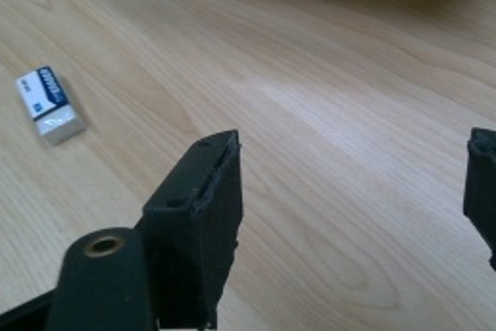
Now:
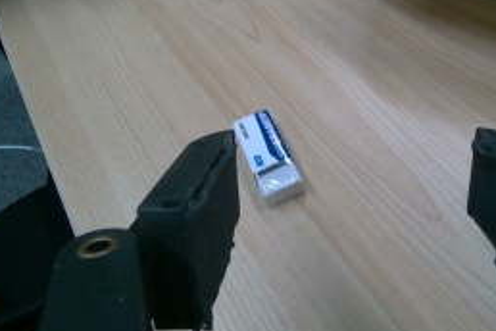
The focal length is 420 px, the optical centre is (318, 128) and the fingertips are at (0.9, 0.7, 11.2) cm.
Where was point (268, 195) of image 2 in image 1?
[45, 133]
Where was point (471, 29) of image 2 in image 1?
out of view
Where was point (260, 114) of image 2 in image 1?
[42, 70]
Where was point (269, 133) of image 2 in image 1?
[49, 84]
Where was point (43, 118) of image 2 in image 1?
out of view
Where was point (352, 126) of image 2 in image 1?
[131, 71]
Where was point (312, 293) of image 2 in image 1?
[87, 204]
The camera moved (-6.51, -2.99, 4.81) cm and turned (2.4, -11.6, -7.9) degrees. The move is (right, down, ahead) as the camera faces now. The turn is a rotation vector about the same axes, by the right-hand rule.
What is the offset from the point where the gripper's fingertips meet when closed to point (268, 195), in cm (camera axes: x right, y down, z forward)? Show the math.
Same point in image 1: (45, 133)
Lens distortion: small
With the camera's turn undone = (45, 133) rotated by (-2.4, 11.6, 7.9) degrees = (154, 121)
Disparity in x = 154 - 268 = -114 px
Pixels from centre = 154 - 318 = -164 px
Depth = (focal length * move right - pixels from centre * move ahead) / disparity = (420 * (-6.51) - (-164) * 4.81) / (-114) = (-2734.2 - (-788.84)) / (-114) = -1945.36 / (-114) = 17.1 cm
Right of the camera = (x - centre x) * depth / focal length = (268 - 318) * 17.1 / 420 = -2.0 cm
Down from the camera = (y - centre y) * depth / focal length = (195 - 128) * 17.1 / 420 = 2.7 cm
From the fingertips = (right, down, depth) - fingertips = (-2.0, 2.7, 17.1) - (0.9, 0.7, 11.2) = (-2.9, 2.0, 5.9) cm
Between the fingers? no
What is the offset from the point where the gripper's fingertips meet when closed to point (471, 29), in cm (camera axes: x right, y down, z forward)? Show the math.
Same point in image 1: out of view, so can't triangulate
Depth by eye ≈ 22.2 cm
Right of the camera = (x - centre x) * depth / focal length = (471 - 318) * 22.2 / 420 = 8.1 cm
Down from the camera = (y - centre y) * depth / focal length = (29 - 128) * 22.2 / 420 = -5.2 cm
From the fingertips = (right, down, depth) - fingertips = (8.1, -5.2, 22.2) - (0.9, 0.7, 11.2) = (7.2, -5.9, 11.0) cm
Between the fingers? no
